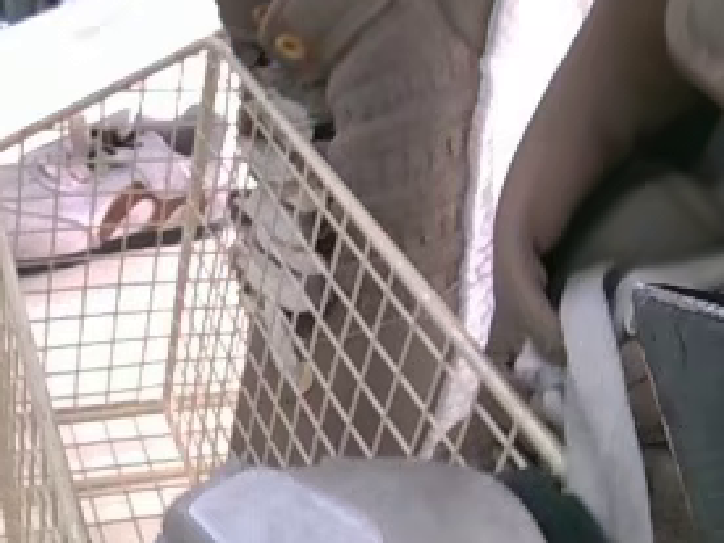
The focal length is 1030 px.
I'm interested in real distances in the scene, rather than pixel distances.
Distance of the spot at pixel (515, 179) relative to the spot at pixel (64, 504)? A rough figure will do.
105 mm
Tell me if the spot at pixel (64, 504) is beyond 83 mm from the camera. True or false?
true
I'm wondering how far the spot at pixel (203, 158) is from the spot at pixel (536, 405). A rough figure will do.
194 mm
Depth estimate for the spot at pixel (570, 292), please. A rough figure will do.
168 mm
Estimate how far from the lens the spot at pixel (628, 203) is. A rough figure will do.
167 mm
How far off is the spot at pixel (203, 158) from whoever took this picture? A rough figure will do.
345 mm
How far apart, point to point, are the spot at pixel (570, 292) and the spot at pixel (552, 350)? A rough figure will do.
10 mm
The spot at pixel (552, 350) — depth? A rough figure will do.
169 mm
